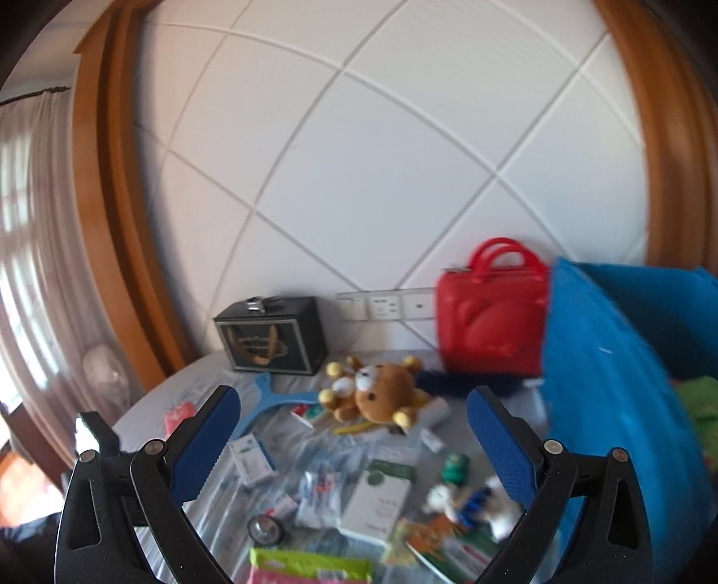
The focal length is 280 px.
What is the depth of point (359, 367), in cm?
55.6
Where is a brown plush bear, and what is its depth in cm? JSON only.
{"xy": [380, 392], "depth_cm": 45.7}
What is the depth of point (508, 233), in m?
0.540
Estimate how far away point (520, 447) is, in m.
0.065
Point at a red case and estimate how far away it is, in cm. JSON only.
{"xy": [489, 311], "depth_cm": 47.4}
